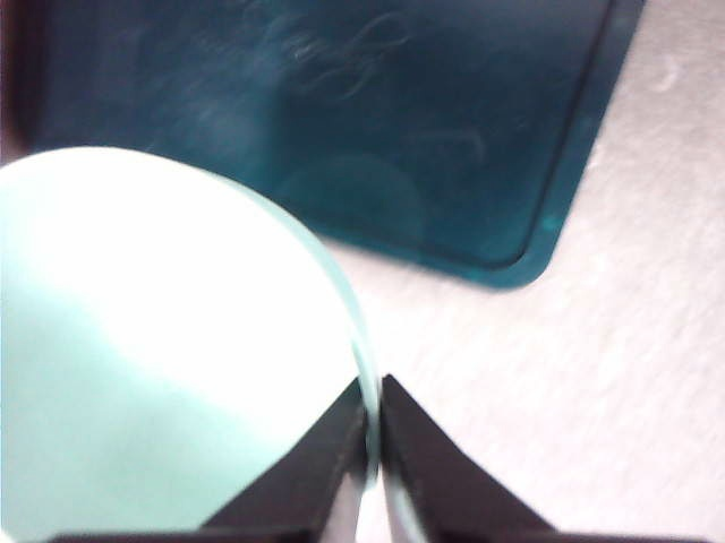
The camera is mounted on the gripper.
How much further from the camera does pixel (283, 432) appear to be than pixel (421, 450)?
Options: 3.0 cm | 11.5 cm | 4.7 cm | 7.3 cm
7.3 cm
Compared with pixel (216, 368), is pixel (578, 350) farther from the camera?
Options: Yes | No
Yes
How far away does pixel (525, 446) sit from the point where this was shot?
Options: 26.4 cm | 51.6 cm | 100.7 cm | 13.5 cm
26.4 cm
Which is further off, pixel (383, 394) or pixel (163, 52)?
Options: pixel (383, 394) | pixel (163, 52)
pixel (163, 52)
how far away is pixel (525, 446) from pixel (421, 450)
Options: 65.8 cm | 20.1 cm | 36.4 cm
20.1 cm
